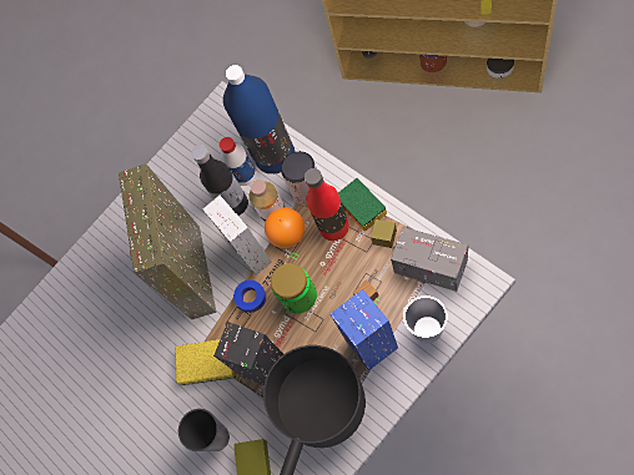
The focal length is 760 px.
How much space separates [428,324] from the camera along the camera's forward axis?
4.611 feet

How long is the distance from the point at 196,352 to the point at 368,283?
1.164 feet

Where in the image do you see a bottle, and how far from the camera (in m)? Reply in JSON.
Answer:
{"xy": [326, 206], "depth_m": 1.364}

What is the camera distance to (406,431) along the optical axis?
7.280ft

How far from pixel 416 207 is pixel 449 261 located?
1118 millimetres

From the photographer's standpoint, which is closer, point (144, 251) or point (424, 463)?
point (144, 251)

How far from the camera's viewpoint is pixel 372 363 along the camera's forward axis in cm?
137.1

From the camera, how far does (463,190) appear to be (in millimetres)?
2464

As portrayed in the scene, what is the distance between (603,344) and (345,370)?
1.114 m

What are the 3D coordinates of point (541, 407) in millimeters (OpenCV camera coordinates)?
(627, 478, 2183)

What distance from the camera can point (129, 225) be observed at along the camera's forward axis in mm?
1262

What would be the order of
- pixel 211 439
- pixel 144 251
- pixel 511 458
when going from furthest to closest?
pixel 511 458, pixel 211 439, pixel 144 251

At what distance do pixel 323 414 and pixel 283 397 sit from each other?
0.268ft

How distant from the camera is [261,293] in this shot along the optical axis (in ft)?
4.818

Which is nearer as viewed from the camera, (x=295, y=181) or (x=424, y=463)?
(x=295, y=181)

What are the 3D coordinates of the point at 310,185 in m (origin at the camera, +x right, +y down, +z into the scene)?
(-0.012, -0.090, 1.303)

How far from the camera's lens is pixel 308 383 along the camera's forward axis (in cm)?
140.3

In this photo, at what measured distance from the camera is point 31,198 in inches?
108.58
